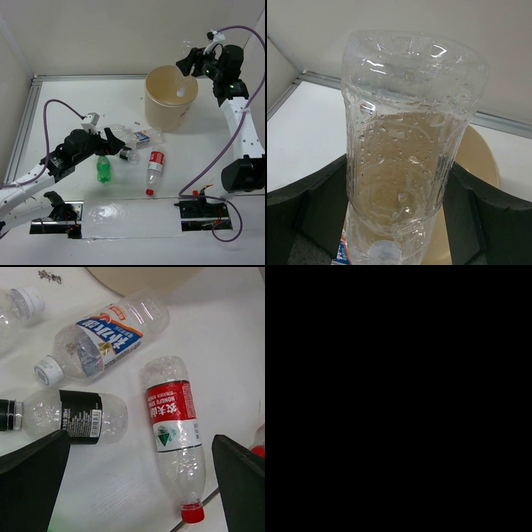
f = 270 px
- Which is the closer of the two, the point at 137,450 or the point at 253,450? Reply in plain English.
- When the point at 137,450 and the point at 253,450 are compared by distance to the camera, the closer is the point at 137,450.
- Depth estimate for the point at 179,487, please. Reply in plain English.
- The point at 179,487 lies at roughly 0.346 metres from the camera.
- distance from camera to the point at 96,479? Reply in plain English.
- The z-distance from the camera to the point at 96,479 is 0.327 metres.
